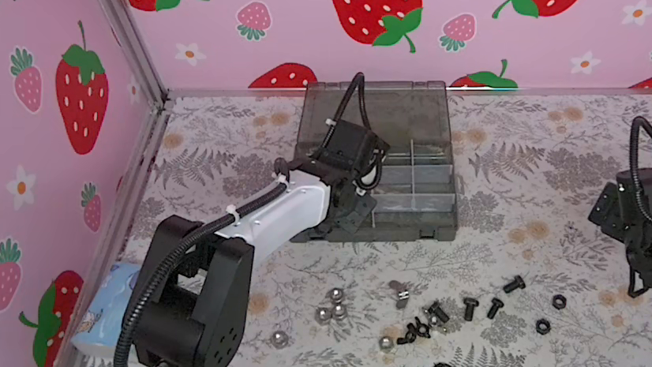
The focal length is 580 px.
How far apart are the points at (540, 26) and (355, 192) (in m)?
0.540
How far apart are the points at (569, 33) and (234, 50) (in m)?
0.684
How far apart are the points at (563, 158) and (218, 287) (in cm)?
79.7
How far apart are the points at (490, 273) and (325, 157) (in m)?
0.376
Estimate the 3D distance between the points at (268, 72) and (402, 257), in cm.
52.0
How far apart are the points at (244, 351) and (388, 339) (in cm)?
22.4
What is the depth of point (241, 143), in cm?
115.1
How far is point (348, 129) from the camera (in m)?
0.782
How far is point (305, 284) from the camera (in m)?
0.956
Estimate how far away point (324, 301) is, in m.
0.940
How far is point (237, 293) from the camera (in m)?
0.514
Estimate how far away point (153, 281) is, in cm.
44.4
